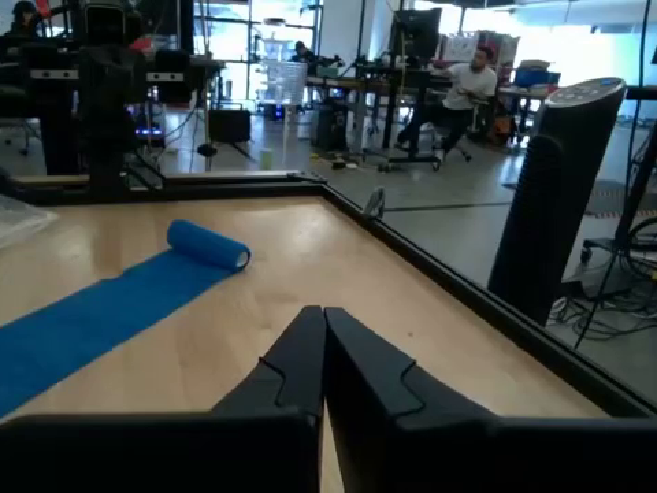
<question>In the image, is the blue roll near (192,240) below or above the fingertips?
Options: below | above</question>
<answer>above</answer>
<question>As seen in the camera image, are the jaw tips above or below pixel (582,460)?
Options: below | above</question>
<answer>above</answer>
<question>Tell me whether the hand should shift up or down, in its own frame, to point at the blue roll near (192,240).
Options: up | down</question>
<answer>down</answer>
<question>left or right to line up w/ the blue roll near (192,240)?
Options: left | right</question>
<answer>left</answer>
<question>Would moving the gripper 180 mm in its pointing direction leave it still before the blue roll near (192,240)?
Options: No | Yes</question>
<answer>Yes</answer>
